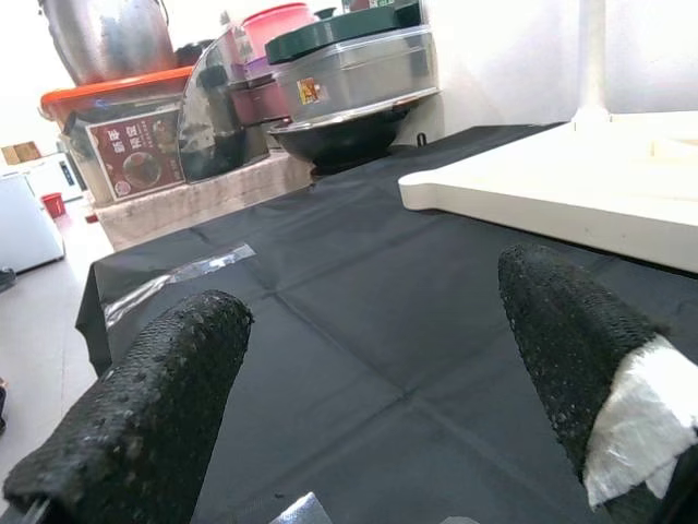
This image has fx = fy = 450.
farther one between the spot at pixel (196, 487) and the spot at pixel (322, 475)	the spot at pixel (322, 475)
the spot at pixel (139, 76) range from camera	1.08 meters
the spot at pixel (507, 21) z-depth	0.84 meters
the spot at pixel (323, 359) camera range	0.30 meters
